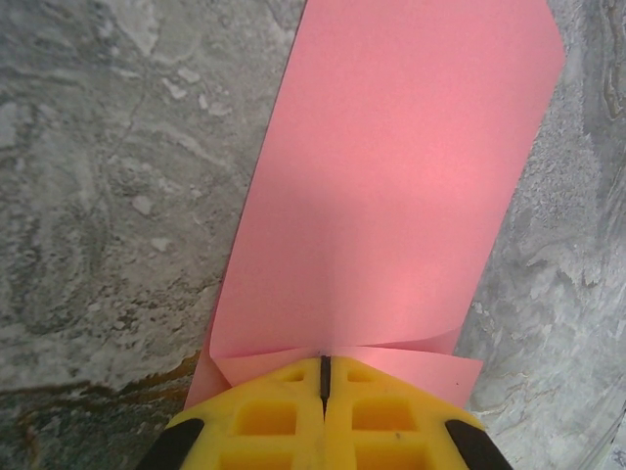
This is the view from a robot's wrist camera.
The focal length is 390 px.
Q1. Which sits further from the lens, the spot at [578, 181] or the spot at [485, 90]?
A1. the spot at [578, 181]

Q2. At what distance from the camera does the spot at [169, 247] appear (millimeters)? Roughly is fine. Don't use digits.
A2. sixty-one millimetres

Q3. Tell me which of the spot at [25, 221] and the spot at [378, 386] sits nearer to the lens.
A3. the spot at [25, 221]

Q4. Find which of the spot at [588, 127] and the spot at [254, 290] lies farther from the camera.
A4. the spot at [588, 127]

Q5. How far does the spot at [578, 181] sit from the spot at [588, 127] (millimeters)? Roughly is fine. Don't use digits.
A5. twenty-three millimetres

